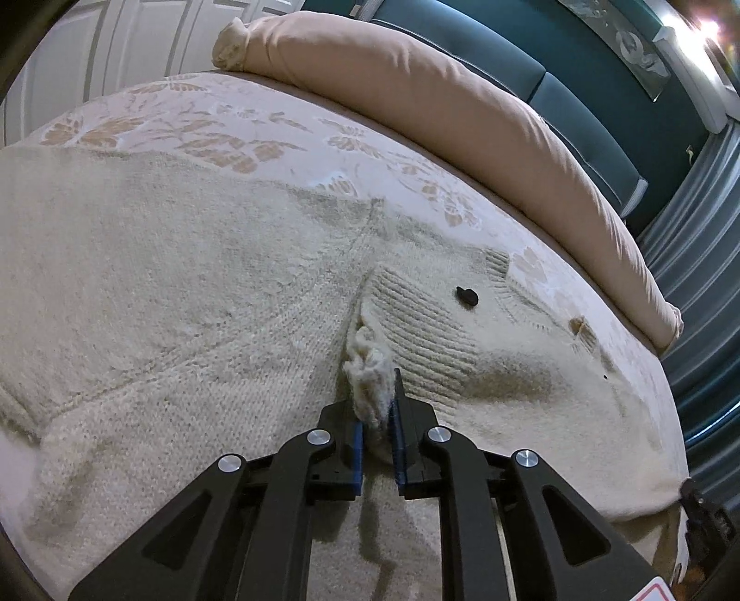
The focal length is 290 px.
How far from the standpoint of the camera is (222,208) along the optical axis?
140mm

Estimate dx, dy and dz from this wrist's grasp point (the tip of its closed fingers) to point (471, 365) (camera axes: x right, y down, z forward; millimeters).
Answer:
(50, -8, 5)

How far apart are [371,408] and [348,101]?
0.493m

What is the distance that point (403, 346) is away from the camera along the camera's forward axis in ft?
0.417

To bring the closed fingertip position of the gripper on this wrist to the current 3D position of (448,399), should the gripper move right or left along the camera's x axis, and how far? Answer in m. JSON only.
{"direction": "right", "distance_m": 0.036}

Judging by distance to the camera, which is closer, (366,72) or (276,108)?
(276,108)

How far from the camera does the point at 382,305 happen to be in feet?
0.444

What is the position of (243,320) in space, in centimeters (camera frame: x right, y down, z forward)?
(-5.3, 0.4, 11.0)

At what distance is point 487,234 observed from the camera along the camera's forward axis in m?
0.303

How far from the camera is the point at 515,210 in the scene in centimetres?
47.5

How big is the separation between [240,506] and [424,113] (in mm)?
526

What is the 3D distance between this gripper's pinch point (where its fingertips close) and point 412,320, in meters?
0.037

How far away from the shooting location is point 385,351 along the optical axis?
0.113 m

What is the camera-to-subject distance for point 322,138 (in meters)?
0.262

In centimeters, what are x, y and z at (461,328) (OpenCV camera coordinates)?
(5.0, 1.0, 15.4)

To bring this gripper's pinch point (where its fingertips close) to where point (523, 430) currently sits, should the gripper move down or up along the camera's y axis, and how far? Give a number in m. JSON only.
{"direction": "down", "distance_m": 0.032}

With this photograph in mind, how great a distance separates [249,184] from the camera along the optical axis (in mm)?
163

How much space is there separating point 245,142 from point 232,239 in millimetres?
128

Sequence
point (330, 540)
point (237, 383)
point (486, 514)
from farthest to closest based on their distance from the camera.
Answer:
point (237, 383) > point (330, 540) > point (486, 514)

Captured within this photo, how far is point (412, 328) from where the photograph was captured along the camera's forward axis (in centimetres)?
13.4

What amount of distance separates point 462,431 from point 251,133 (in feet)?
0.917

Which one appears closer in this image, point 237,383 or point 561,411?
point 237,383

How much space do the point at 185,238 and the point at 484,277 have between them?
20.6cm

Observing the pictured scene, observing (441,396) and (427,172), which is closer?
(441,396)

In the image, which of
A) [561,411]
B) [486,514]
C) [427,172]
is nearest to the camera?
[486,514]

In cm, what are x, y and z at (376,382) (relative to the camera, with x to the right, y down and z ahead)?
(0.2, 2.4, 9.7)

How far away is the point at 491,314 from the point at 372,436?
133 millimetres
